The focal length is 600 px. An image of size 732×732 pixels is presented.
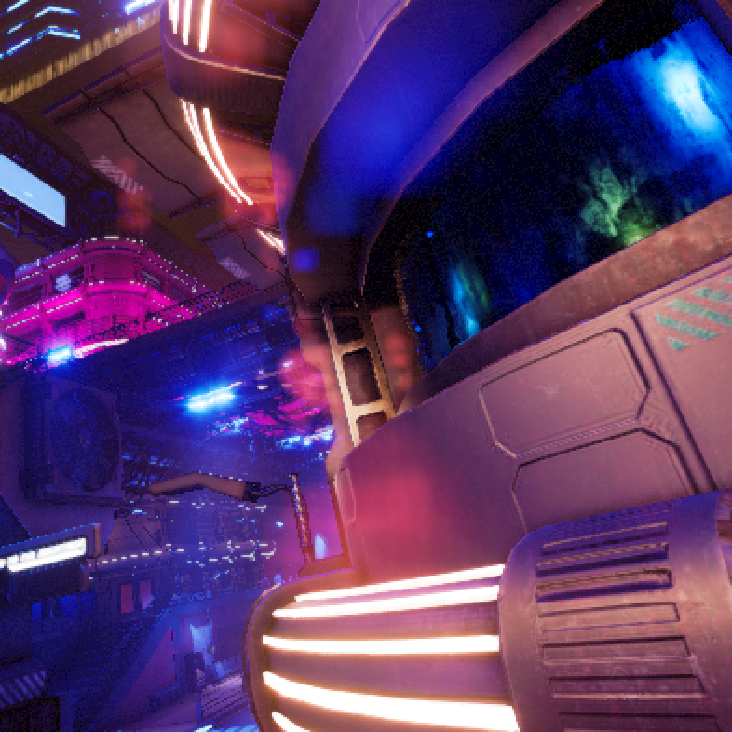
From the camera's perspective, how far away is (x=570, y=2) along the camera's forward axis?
2.62 meters

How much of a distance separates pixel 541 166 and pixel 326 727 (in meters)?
2.56

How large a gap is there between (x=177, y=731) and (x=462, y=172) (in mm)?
29836

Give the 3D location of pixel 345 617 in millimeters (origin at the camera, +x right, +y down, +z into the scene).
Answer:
(-98, 904, 2343)

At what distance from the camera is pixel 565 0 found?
2.64 metres

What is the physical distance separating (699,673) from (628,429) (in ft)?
2.46

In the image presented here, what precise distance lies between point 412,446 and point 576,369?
88 centimetres

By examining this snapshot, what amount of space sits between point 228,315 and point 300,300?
91.2 ft

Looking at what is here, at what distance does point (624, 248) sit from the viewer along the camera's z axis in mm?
2466

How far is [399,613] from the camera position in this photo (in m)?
2.07

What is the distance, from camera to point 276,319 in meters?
32.1

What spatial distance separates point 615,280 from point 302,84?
2113 mm

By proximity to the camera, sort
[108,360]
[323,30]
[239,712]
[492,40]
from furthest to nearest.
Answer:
1. [108,360]
2. [239,712]
3. [323,30]
4. [492,40]

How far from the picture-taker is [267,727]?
306 centimetres

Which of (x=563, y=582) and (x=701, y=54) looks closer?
(x=563, y=582)

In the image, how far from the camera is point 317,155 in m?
3.44

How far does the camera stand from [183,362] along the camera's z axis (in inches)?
1374

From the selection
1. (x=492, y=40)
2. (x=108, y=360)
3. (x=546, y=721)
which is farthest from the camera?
(x=108, y=360)

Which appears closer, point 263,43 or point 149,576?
point 263,43

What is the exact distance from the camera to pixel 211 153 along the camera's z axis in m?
5.67

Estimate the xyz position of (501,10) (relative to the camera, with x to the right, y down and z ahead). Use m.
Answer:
(0.62, -1.65, 2.67)

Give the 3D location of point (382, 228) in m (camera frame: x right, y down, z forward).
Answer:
(0.09, -0.93, 3.89)

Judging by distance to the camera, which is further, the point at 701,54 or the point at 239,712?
the point at 239,712
